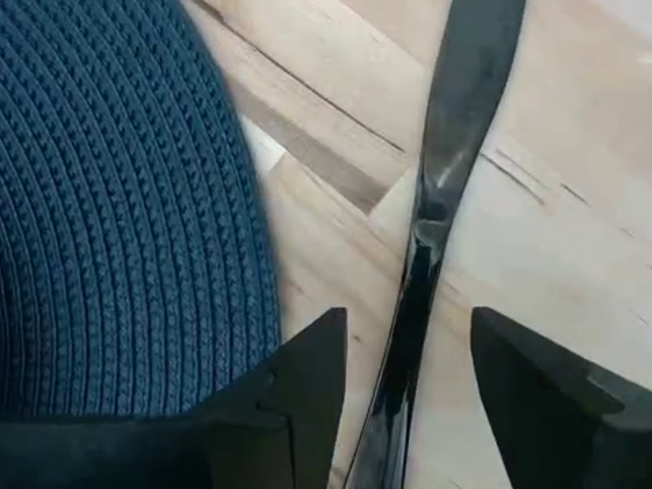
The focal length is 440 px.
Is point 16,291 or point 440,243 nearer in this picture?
point 440,243

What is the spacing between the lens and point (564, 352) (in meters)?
0.075

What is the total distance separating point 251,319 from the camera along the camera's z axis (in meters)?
0.132

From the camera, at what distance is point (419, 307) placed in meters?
0.124

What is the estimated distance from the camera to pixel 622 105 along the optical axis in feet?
0.375

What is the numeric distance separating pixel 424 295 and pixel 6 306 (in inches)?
5.10

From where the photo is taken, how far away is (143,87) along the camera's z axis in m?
0.139

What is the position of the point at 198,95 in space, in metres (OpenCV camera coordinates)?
(-0.037, -0.044, 0.135)

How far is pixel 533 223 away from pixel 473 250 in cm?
1.8

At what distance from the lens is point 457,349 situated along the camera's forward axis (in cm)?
12.3

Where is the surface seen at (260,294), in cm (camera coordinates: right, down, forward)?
(-1.9, 1.5, 13.1)

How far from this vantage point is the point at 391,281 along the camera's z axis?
0.126 metres

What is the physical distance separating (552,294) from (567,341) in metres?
0.014

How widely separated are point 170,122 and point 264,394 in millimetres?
101

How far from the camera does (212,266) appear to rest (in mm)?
134

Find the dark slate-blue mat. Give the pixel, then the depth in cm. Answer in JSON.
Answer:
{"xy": [93, 204], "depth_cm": 14.1}

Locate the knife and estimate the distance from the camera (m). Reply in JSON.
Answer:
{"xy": [453, 148], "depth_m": 0.122}
